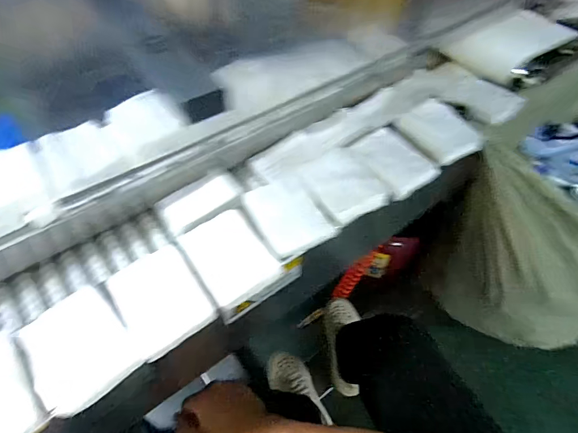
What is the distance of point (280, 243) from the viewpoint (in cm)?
41.5

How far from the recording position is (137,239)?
0.500 m

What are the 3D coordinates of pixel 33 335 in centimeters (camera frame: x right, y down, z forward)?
(-24.0, 11.1, 34.6)

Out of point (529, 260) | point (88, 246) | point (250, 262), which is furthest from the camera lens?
point (529, 260)

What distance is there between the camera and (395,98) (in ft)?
2.051

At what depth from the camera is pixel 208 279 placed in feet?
1.262

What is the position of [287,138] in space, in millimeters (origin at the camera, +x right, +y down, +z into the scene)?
(-3, -126, 589)

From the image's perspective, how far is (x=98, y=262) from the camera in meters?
0.481

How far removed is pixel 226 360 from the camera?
103.5cm

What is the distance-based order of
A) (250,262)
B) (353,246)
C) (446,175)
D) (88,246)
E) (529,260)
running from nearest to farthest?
(250,262), (88,246), (529,260), (446,175), (353,246)

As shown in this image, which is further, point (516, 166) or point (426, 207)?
point (426, 207)

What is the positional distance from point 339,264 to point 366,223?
0.549 feet

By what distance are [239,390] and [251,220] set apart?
0.826ft

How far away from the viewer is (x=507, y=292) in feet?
2.550

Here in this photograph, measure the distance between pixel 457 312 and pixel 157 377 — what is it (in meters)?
0.835

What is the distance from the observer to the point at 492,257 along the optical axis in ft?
2.457

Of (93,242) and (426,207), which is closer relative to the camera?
(93,242)

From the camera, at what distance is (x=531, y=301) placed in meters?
0.766

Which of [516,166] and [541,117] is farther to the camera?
[541,117]

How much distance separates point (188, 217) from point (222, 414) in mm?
266

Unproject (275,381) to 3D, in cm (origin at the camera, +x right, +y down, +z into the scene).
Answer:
(-3.7, 43.9, 97.8)

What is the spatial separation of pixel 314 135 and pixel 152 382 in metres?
0.707

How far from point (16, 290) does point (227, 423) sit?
314mm
